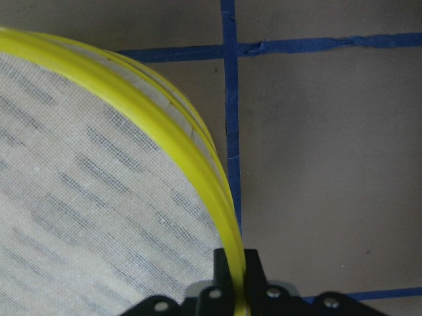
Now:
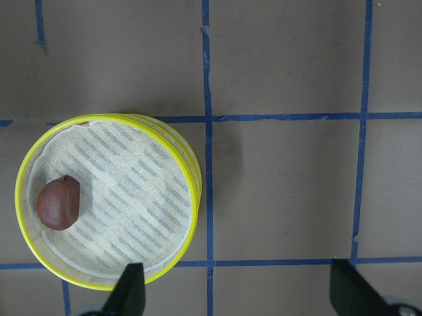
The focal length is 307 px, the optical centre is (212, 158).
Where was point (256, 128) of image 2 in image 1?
[326, 66]
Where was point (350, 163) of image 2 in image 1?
out of view
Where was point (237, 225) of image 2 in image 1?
[285, 245]
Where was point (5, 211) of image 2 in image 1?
out of view
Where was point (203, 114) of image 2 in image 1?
[219, 41]
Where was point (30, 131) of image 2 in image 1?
out of view
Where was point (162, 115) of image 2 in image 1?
[134, 47]
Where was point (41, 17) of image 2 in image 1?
out of view
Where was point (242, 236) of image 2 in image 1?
[292, 261]
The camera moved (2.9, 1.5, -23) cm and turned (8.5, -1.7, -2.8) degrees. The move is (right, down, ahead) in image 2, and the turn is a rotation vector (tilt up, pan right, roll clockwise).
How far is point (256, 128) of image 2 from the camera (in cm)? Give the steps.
Same point in image 1: (326, 66)
Lens distortion: small
With the camera's turn undone = (326, 66) rotated by (-8.5, 1.7, 2.8) degrees = (336, 119)
Shift in x = 336 - 256 = 80 px
Pixels from centre = 336 - 212 = 124 px
Depth = (focal length · move right - pixels from centre · move ahead) / shift = (307 · 2.9 - 124 · (-23)) / 80 = (890.3 - (-2852)) / 80 = 3742.3 / 80 = 46.8 cm
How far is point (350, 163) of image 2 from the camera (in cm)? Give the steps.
Same point in image 1: out of view, so can't triangulate
Depth by eye ≈ 47.5 cm
